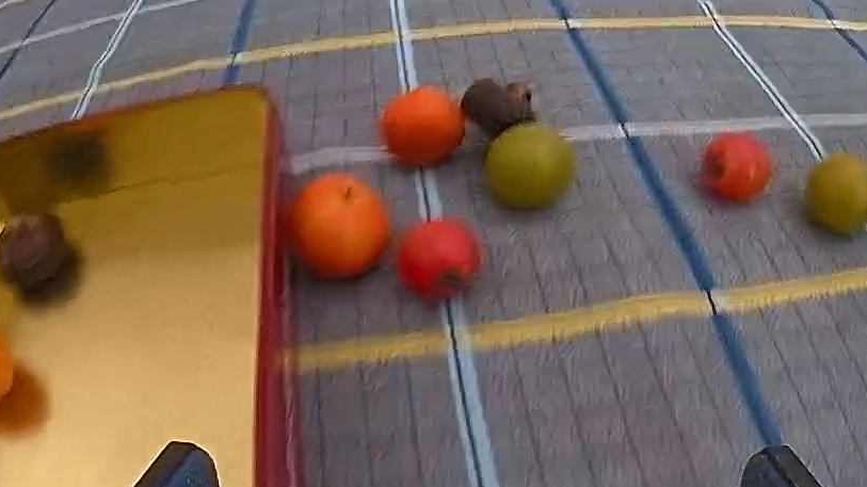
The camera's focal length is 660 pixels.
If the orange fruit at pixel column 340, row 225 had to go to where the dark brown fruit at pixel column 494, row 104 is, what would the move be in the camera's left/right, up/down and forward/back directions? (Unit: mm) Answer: right 58 millimeters, up 56 millimeters and forward 44 millimeters
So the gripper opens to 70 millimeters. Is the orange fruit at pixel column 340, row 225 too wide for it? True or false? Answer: false
